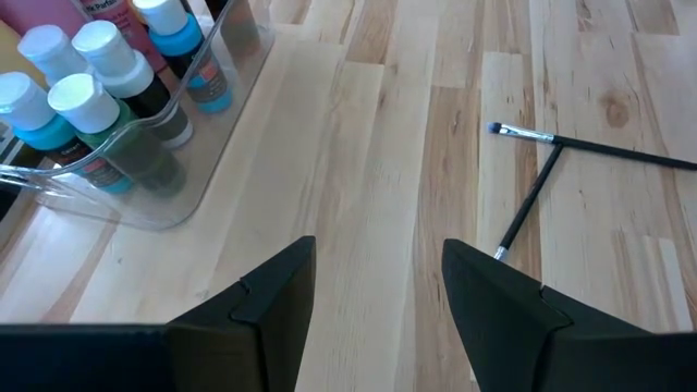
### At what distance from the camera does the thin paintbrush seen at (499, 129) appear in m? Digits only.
0.286

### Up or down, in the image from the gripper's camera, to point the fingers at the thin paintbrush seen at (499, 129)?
up

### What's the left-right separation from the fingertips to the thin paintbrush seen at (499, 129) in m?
right by 0.110

